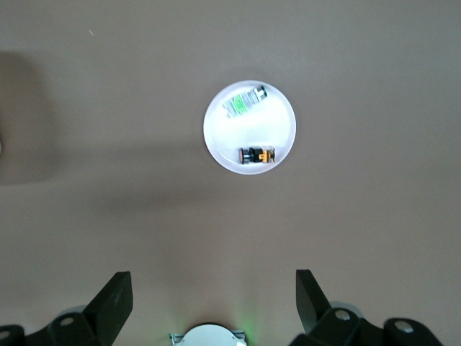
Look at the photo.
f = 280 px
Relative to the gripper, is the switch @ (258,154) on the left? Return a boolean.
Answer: false
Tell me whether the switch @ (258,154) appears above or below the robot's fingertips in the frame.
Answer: above
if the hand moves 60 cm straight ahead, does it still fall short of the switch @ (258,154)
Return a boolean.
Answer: false
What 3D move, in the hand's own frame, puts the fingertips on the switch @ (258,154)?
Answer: right: 6.6 cm / up: 5.3 cm / forward: 39.2 cm
